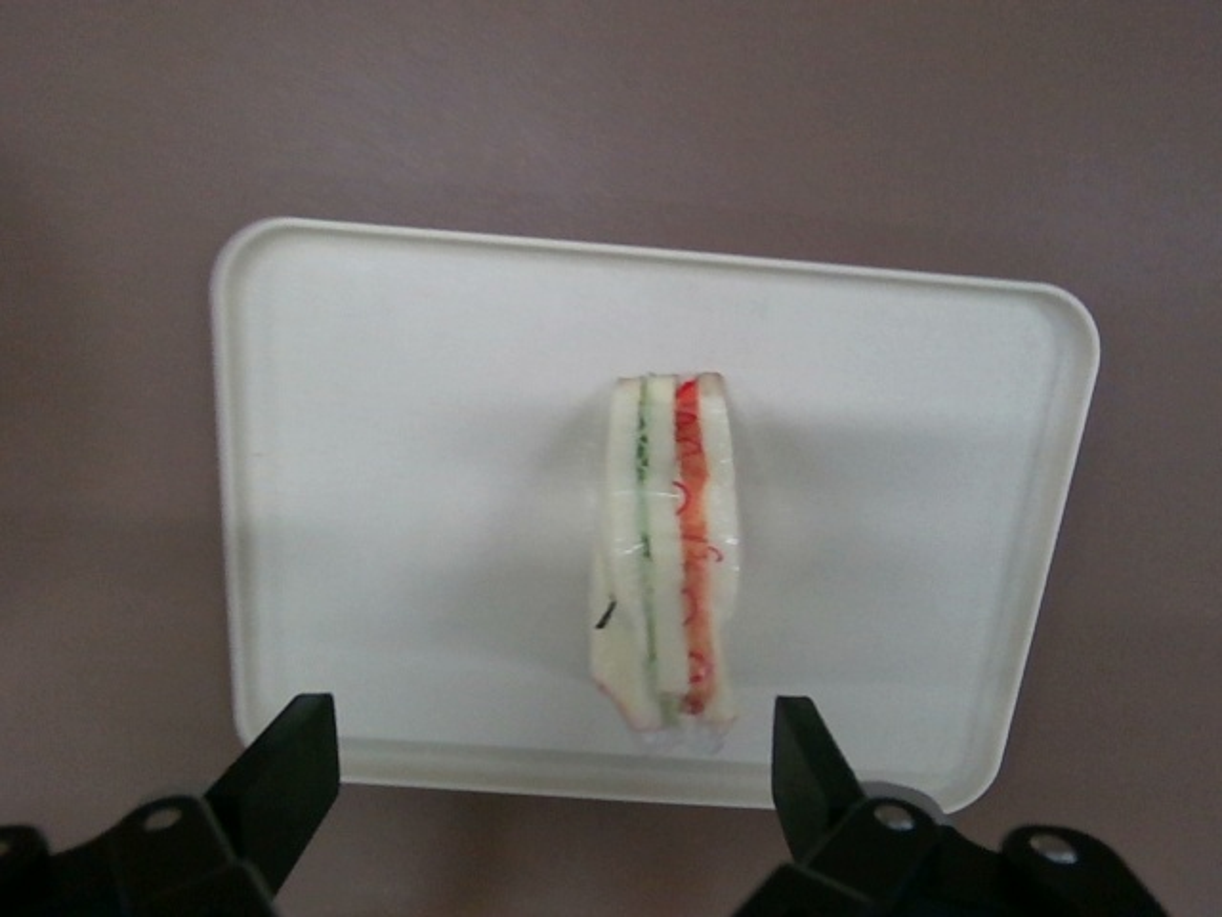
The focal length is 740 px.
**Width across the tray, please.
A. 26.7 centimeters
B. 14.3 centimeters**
A. 26.7 centimeters

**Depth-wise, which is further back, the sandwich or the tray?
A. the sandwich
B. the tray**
B. the tray

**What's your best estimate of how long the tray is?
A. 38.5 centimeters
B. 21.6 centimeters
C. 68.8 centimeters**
A. 38.5 centimeters

